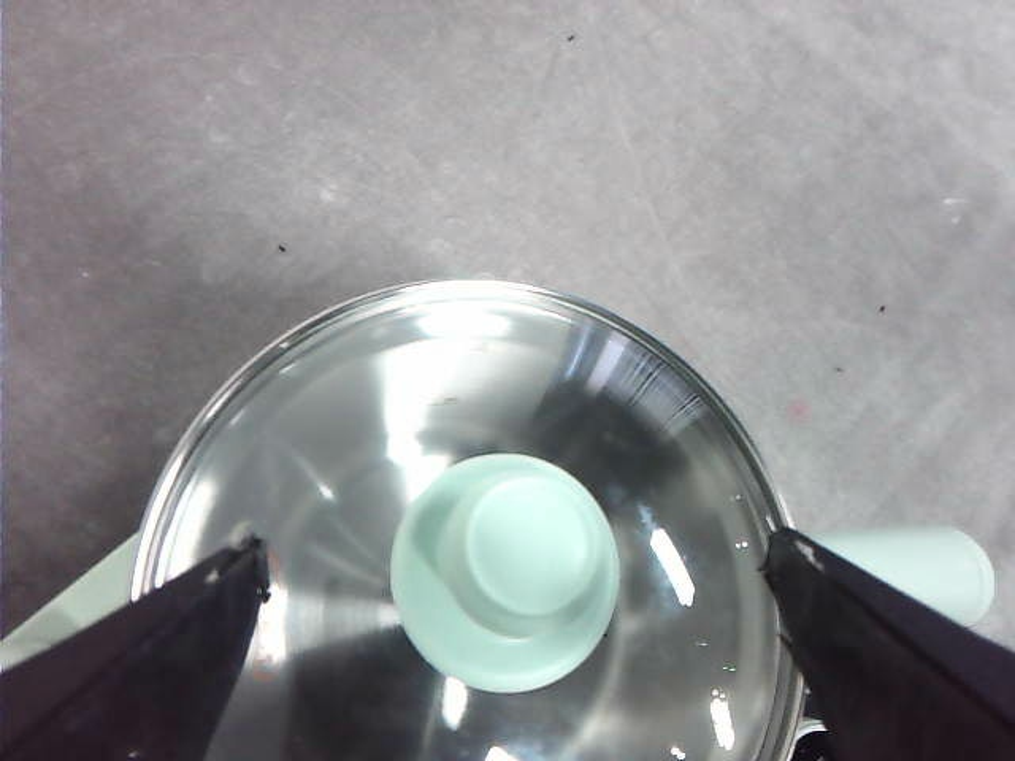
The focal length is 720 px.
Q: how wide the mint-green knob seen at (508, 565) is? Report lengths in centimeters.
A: 4.7 centimeters
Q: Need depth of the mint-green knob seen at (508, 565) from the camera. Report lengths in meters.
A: 0.133 meters
